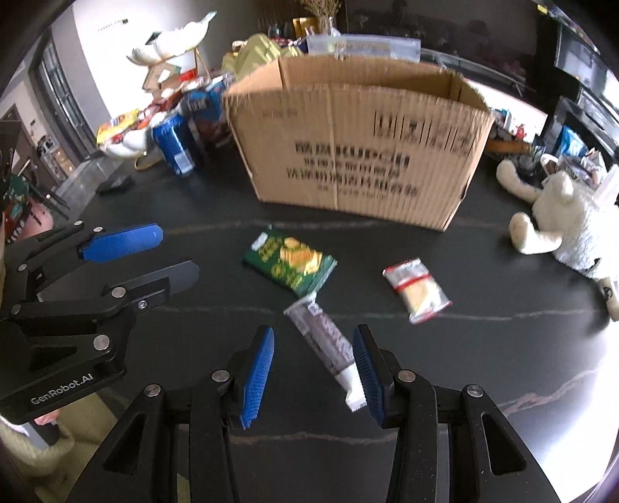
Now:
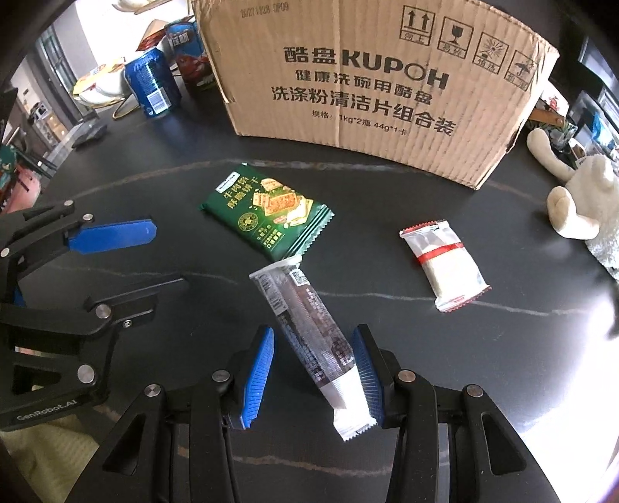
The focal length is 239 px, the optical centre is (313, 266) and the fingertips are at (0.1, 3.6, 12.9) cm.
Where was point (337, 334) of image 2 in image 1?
[343, 341]
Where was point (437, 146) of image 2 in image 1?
[408, 204]
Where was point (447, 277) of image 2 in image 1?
[418, 299]
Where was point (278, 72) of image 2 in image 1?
[290, 158]
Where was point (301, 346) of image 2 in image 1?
[319, 351]
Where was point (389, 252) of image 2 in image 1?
[375, 286]
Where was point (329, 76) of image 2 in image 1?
[328, 163]
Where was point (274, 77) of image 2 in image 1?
[288, 161]
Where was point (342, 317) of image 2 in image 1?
[345, 331]
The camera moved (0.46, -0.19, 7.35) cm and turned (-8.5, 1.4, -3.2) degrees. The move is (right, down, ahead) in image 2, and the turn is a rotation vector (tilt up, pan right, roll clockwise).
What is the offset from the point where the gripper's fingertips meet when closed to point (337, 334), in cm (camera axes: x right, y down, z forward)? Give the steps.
In image 1: (343, 341)
Lens distortion: small
Without the rotation = (343, 341) rotated by (8.5, -1.4, 3.2) degrees = (333, 305)
Disparity in y = 305 - 334 = -29 px
Pixels from centre = 305 - 266 = 39 px
Depth = (focal length · move down - pixels from centre · move ahead) / disparity = (239 · (-0.19) - 39 · 7.35) / (-29) = (-45.41 - 286.65) / (-29) = -332.06 / (-29) = 11.5 cm
Right of the camera ≈ 1.2 cm
Down from the camera ≈ 3.4 cm
Offset = (right, down, depth) - fingertips = (1.2, 3.4, 11.5) - (0.1, 3.6, 12.9) = (1.1, -0.2, -1.4) cm
If I closed now, would that point be between the fingertips? yes
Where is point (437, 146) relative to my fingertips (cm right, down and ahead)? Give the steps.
In image 1: (408, 204)
Lens distortion: too large to triangulate
Depth by eye ≈ 14.3 cm
Right of the camera ≈ 9.2 cm
Down from the camera ≈ -8.9 cm
Offset = (right, down, depth) - fingertips = (9.2, -8.9, 14.3) - (0.1, 3.6, 12.9) = (9.1, -12.5, 1.4) cm
If I closed now, would that point be between the fingertips? no
